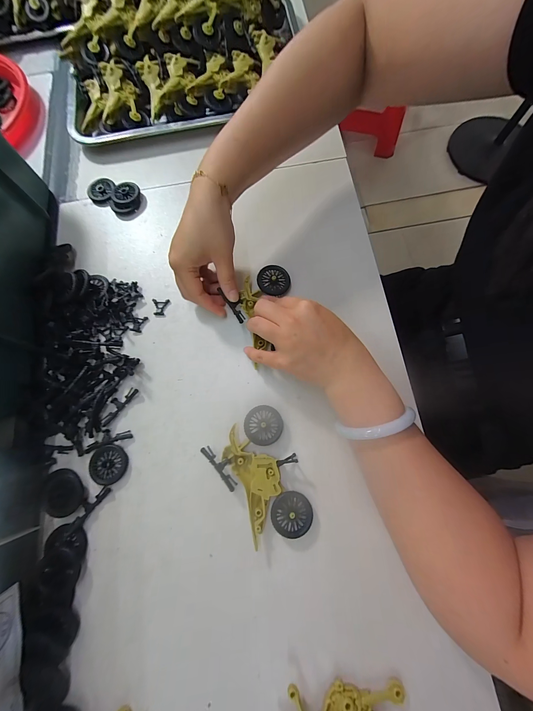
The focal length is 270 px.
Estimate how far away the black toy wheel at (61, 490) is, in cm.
25.6
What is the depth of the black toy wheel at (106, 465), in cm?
26.6
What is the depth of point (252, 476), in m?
0.246
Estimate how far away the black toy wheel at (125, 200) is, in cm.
35.9
